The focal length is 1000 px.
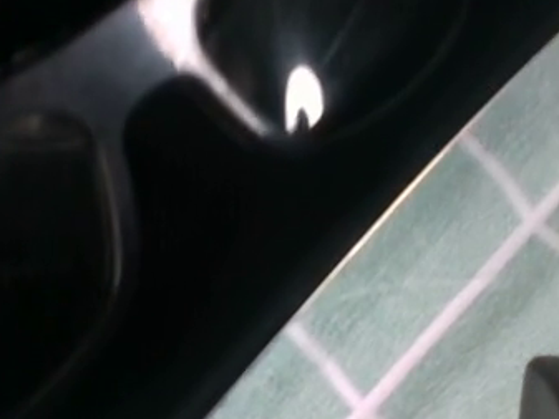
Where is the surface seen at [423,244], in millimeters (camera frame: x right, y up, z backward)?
(24, -6, -168)

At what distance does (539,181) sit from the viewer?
0.180 meters

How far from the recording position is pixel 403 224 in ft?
0.548

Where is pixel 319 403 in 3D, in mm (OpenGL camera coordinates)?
(6, -30, -157)

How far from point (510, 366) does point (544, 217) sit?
1.08 inches

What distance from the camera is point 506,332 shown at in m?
0.172

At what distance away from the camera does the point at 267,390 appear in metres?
0.153

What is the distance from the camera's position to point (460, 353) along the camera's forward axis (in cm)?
16.8

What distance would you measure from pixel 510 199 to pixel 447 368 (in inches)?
1.27

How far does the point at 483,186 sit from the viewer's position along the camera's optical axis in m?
0.175

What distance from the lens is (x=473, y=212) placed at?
0.568 feet

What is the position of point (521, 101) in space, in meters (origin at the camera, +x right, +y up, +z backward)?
(0.043, 0.019, -0.180)

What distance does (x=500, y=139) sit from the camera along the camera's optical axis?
0.177 metres

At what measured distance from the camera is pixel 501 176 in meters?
0.176
